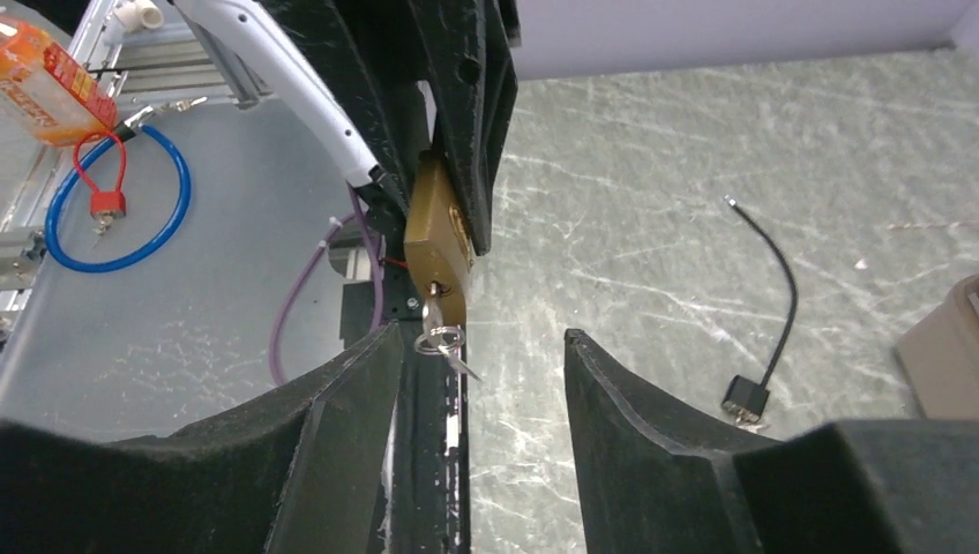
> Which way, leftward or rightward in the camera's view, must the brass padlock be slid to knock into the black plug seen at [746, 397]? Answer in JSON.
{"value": "rightward"}
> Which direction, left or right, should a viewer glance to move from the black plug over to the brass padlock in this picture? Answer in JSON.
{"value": "left"}
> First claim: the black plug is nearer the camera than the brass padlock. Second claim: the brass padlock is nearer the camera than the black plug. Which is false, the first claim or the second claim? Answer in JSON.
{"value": "the first claim"}
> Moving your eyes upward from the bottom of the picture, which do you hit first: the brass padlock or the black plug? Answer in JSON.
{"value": "the black plug"}
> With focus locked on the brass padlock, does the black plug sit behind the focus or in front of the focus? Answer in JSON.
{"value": "behind the focus"}
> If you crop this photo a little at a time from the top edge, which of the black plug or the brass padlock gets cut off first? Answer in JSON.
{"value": "the brass padlock"}
